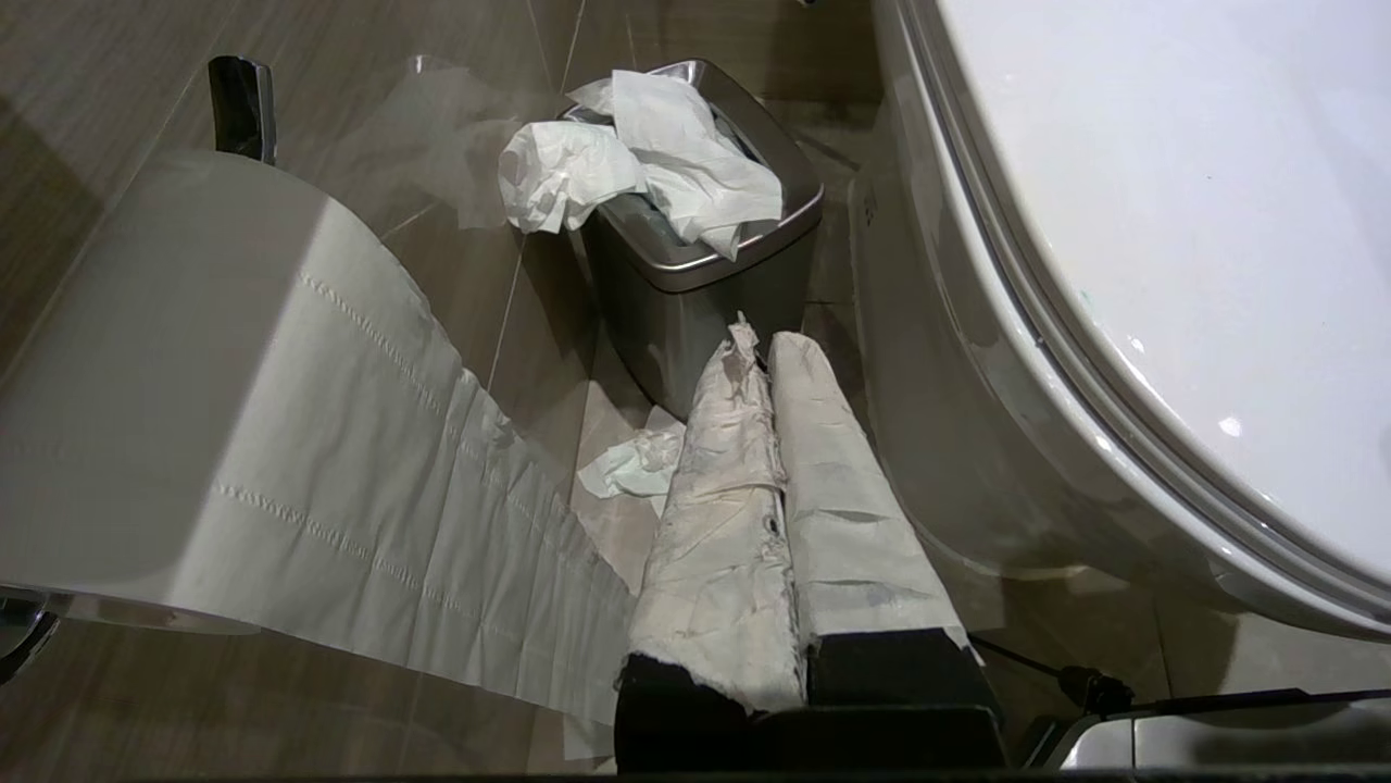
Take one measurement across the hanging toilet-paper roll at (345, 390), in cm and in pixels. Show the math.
True size ≈ 10.1 cm
Endpoints: (286, 634), (381, 243)
Apparent size = √((381 − 286)² + (634 − 243)²) = 402 px
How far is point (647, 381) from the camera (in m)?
0.772
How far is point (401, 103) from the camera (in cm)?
37.7
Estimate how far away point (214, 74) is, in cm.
17.2
